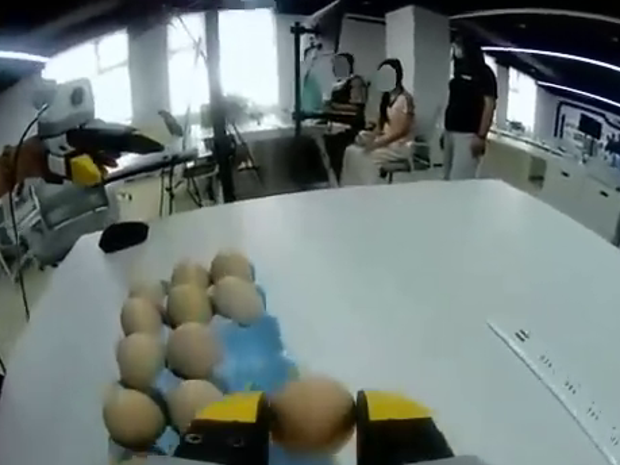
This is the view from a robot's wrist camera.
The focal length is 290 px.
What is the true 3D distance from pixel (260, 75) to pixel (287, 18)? ~3.6 feet
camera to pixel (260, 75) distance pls ~12.5 feet
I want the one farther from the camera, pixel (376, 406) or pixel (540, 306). pixel (540, 306)
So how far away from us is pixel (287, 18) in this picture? ~11.7 feet
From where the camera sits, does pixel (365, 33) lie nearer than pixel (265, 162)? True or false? false
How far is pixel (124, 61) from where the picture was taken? ~10.0 feet
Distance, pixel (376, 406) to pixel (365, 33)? ~17.1 feet
